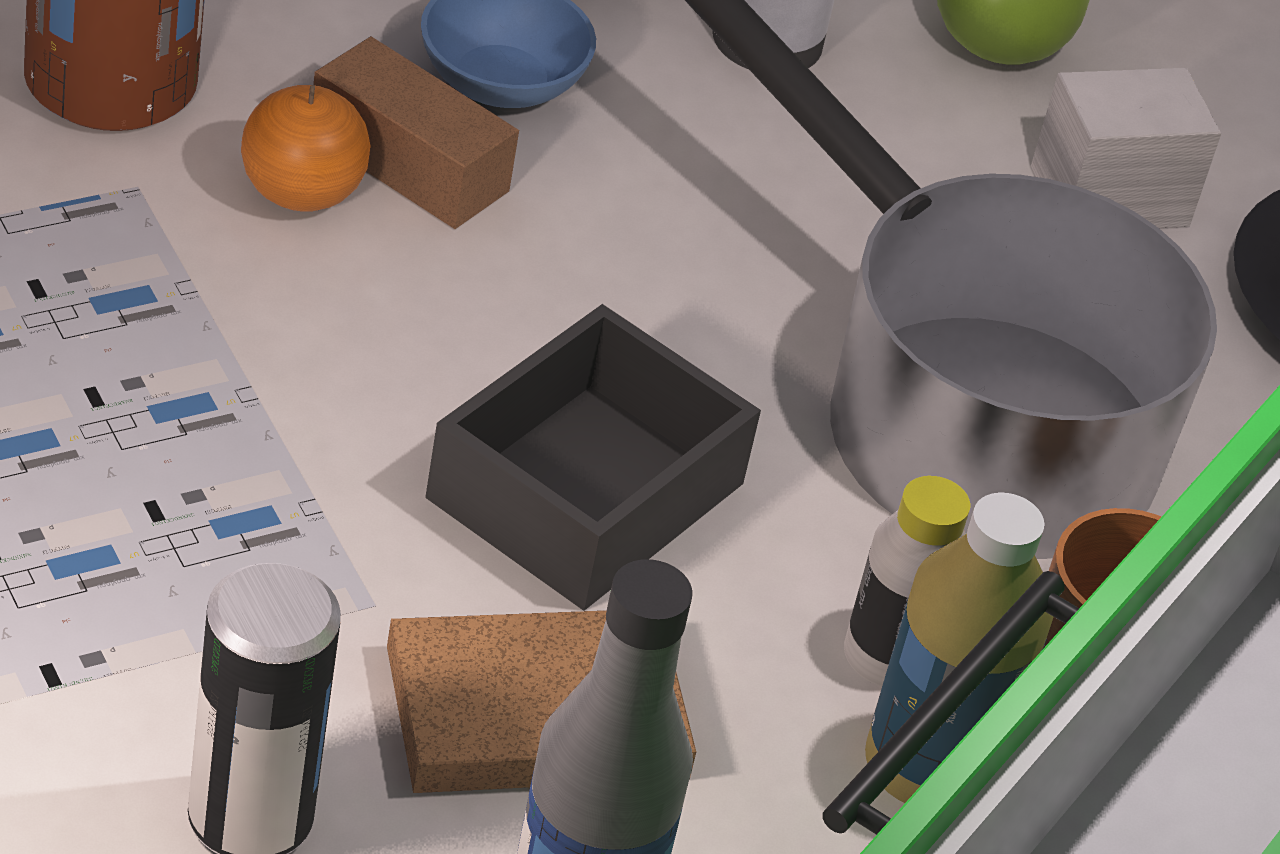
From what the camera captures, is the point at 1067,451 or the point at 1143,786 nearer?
the point at 1143,786

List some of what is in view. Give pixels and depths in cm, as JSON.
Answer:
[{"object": "tray", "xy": [591, 454], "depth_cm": 170.2}, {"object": "box", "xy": [1130, 140], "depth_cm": 183.7}]

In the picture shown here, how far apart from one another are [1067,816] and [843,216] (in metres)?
0.537

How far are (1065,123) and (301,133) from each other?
15.67 inches

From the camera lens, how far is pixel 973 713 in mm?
1534

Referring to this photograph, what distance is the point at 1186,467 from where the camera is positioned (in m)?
1.762

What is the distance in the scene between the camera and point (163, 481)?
5.422 feet

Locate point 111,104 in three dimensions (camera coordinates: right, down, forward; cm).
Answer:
(-26.4, -16.1, 180.1)

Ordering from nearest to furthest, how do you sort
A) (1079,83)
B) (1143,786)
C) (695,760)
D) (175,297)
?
1. (1143,786)
2. (695,760)
3. (175,297)
4. (1079,83)

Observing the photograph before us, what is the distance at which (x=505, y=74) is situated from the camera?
1.893m

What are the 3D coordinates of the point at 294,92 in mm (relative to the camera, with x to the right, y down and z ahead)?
(-170, -165, 1774)

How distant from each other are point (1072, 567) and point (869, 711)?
0.112 metres

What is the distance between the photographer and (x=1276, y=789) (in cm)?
141.8

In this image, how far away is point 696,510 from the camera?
1.678m

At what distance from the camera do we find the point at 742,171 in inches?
73.70

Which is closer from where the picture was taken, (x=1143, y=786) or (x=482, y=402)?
(x=1143, y=786)

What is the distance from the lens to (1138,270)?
1756 millimetres

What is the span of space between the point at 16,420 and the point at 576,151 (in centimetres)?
35.2
